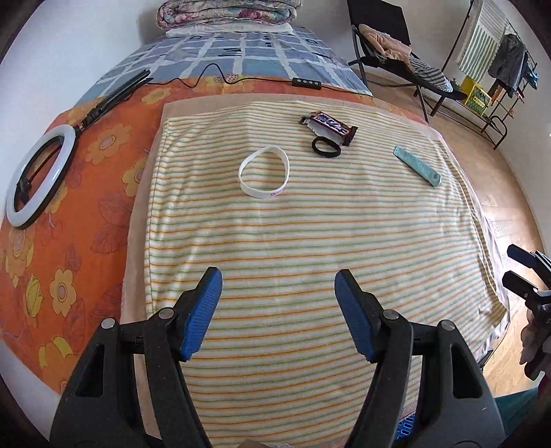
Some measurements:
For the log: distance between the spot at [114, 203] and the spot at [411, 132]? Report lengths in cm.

~54.4 cm

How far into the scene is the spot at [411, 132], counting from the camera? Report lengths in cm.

~35.9 cm

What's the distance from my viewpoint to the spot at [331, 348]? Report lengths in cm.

~16.6 cm

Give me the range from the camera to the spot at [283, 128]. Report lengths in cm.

~28.9 cm

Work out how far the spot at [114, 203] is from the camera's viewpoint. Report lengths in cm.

~21.9 cm

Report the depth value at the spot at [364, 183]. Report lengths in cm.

~26.4 cm

